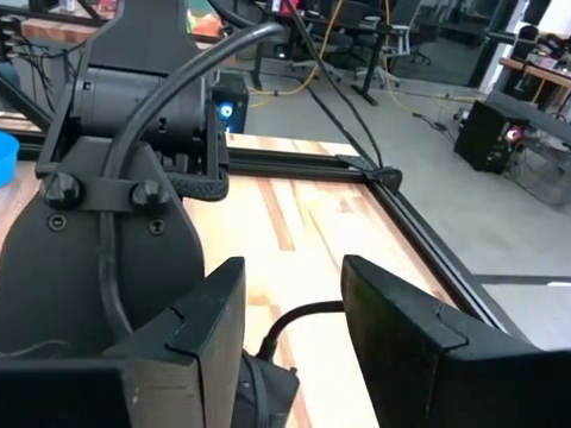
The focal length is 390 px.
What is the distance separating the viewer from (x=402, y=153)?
3.420m

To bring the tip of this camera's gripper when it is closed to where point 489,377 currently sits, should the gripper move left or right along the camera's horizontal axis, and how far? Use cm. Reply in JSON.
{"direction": "right", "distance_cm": 2.0}

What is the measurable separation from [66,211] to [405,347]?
9.8 cm

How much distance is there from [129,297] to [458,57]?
605.1 centimetres

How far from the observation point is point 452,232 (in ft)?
8.048

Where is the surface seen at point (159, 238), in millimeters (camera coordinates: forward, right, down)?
(118, -39, 7)

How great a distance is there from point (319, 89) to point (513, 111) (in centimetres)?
205.5

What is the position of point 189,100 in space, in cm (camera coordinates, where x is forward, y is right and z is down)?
(18.3, -4.6, -5.4)

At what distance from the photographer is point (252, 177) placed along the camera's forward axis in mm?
675

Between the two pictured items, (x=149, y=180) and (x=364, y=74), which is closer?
(x=149, y=180)

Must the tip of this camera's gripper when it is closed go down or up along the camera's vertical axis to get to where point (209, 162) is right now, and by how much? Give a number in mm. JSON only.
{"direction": "up", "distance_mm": 43}

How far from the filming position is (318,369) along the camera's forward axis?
376mm

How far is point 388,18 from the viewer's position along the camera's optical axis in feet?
14.457

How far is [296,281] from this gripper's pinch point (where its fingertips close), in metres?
0.370

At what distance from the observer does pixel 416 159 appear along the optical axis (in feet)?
11.076

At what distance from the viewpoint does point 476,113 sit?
3.434 meters

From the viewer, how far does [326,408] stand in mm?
344

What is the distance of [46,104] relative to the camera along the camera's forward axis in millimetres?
1557

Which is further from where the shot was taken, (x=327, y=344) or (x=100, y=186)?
(x=327, y=344)

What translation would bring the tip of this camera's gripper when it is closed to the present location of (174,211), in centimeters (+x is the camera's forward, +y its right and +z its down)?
(1.0, -4.0, -1.9)

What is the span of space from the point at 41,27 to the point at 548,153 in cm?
354.5

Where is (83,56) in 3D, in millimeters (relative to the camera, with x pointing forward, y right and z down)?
(184, -99, -77)

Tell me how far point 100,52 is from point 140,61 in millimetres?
19

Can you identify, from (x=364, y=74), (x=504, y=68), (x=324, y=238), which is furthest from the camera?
(x=364, y=74)

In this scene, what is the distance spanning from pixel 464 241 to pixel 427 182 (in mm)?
746

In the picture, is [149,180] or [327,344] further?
[327,344]

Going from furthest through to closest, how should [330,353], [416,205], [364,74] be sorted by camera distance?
1. [364,74]
2. [416,205]
3. [330,353]
